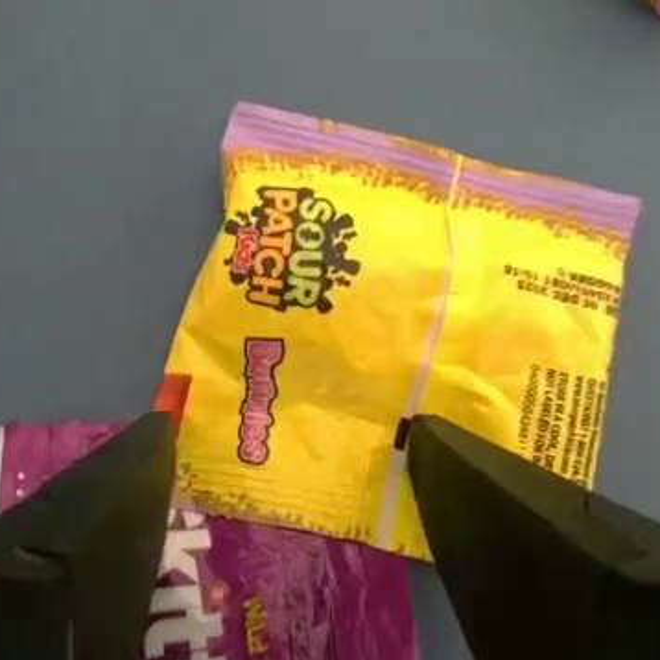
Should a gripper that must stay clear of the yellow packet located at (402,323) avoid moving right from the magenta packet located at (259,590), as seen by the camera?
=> Yes
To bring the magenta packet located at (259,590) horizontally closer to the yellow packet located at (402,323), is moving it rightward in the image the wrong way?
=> No
